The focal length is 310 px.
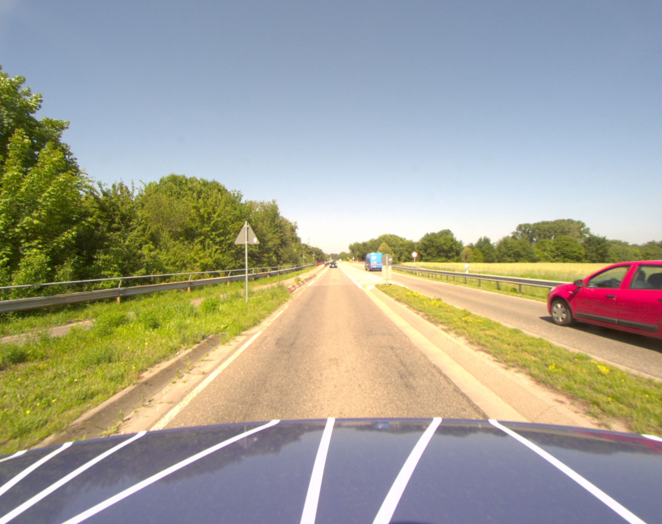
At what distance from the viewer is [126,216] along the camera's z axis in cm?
1682

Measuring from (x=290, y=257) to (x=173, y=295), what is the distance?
29.2 m

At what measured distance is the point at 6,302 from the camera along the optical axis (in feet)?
29.9

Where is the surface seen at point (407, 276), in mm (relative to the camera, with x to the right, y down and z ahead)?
(8492, 1621, 34683)

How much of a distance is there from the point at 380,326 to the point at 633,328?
16.5 ft

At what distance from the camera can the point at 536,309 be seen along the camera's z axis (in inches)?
463

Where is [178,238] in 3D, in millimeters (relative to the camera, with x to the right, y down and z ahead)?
(-11207, -1722, 23182)

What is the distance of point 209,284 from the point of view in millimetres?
17148

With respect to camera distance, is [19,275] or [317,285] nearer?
[19,275]

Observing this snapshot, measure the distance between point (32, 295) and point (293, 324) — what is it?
7.86 meters

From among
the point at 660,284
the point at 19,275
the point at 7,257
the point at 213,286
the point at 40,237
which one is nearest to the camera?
the point at 660,284

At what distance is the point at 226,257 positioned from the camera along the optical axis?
71.5ft

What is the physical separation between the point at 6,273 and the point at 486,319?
50.1 ft

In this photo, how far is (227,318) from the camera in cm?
849

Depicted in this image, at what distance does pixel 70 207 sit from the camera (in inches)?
452

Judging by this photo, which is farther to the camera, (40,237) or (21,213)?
(21,213)

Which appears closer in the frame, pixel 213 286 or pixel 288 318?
pixel 288 318

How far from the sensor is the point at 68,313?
1074cm

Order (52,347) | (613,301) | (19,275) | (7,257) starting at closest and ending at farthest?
(613,301), (52,347), (19,275), (7,257)

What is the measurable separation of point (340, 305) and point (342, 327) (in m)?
2.88

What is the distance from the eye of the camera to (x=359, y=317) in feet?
33.1

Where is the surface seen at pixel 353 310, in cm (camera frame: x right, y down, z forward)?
(83, 178, 1150)

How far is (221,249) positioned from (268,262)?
830cm
